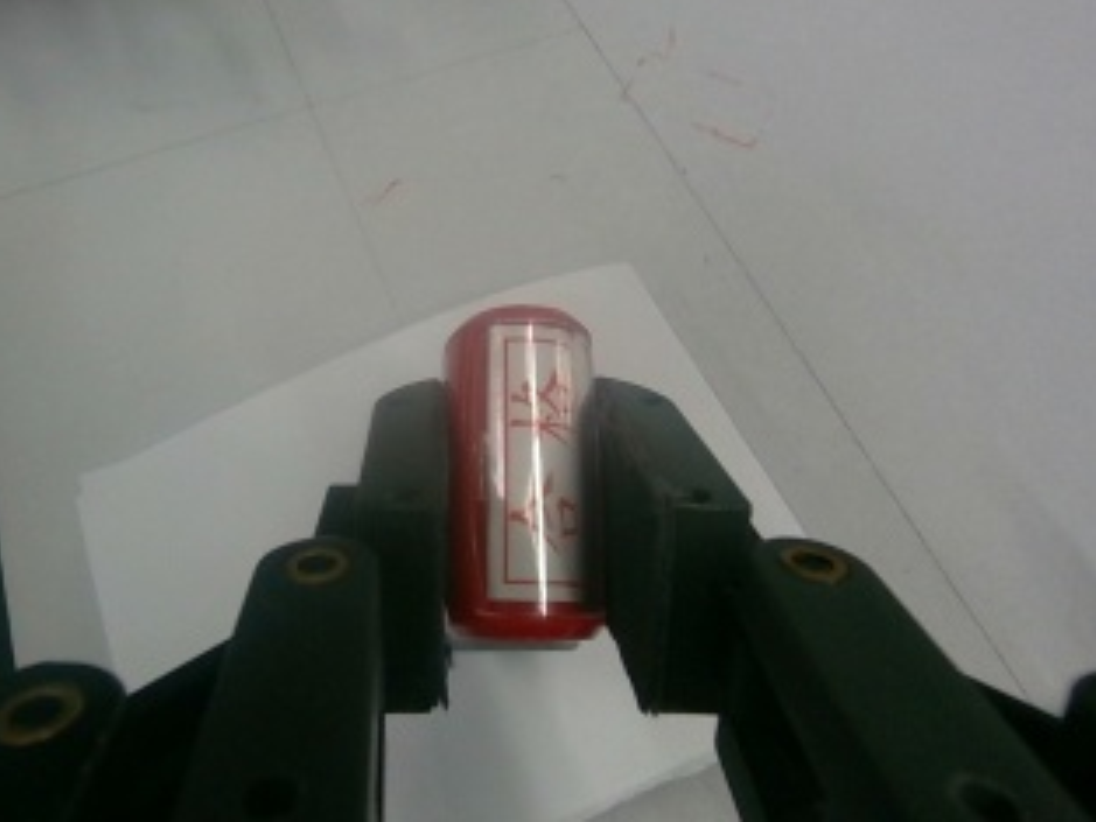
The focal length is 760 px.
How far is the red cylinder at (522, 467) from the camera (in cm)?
9.3
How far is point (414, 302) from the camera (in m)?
0.20
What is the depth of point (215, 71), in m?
0.24
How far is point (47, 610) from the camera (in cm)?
16.8
